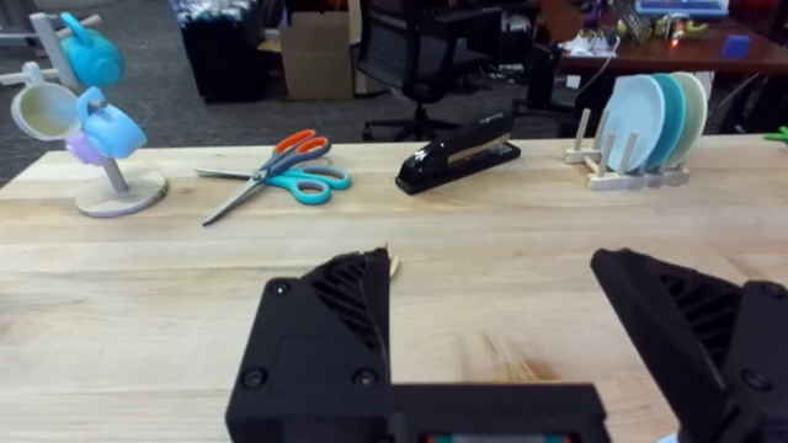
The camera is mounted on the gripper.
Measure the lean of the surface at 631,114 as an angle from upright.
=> 13 deg.
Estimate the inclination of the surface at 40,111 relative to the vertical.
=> 1 deg.
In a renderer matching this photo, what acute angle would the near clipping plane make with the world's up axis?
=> 36 deg.
